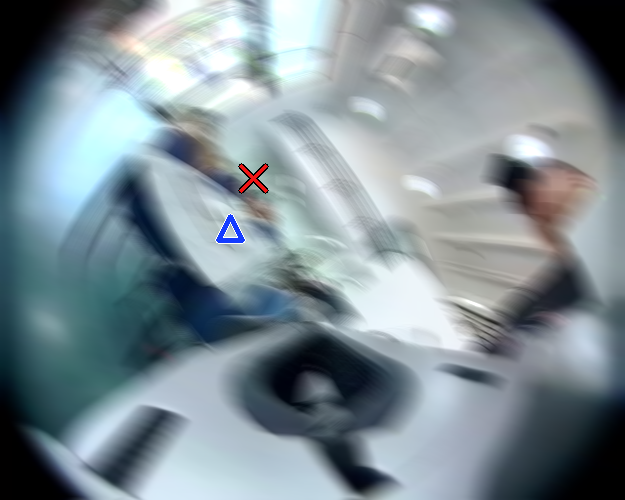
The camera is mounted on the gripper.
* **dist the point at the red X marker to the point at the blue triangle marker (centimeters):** 598
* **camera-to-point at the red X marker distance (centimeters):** 552
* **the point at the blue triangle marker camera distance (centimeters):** 72
